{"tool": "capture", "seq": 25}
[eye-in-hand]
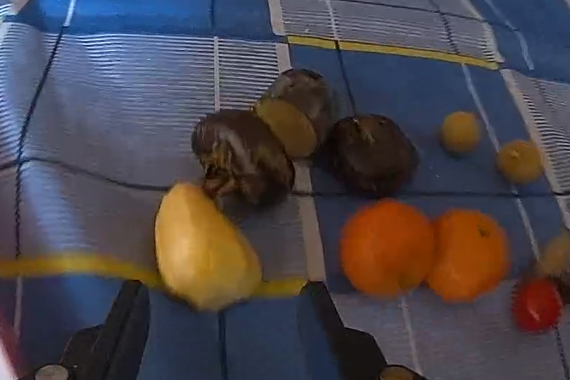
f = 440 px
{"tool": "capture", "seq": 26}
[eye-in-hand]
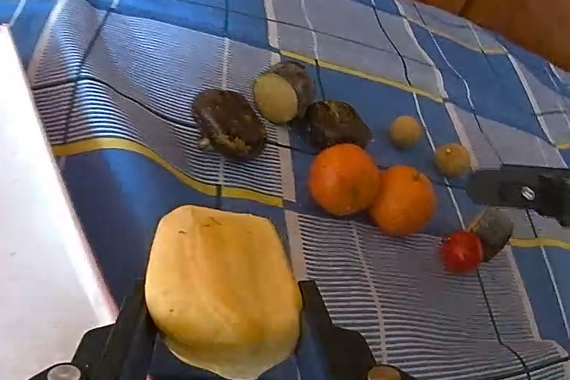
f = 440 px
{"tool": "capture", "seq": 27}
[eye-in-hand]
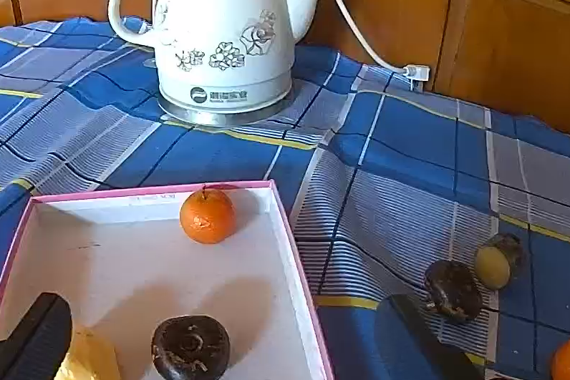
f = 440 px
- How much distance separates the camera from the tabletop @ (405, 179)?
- The image puts the tabletop @ (405, 179) at a depth of 37.5cm.
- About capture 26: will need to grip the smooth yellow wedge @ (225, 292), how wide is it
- The true width of the smooth yellow wedge @ (225, 292) is 3.9cm.
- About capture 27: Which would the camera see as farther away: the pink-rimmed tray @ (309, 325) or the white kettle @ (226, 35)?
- For the pink-rimmed tray @ (309, 325) versus the white kettle @ (226, 35), the deeper object is the white kettle.
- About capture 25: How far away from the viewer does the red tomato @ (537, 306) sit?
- The depth of the red tomato @ (537, 306) is 16.0cm.
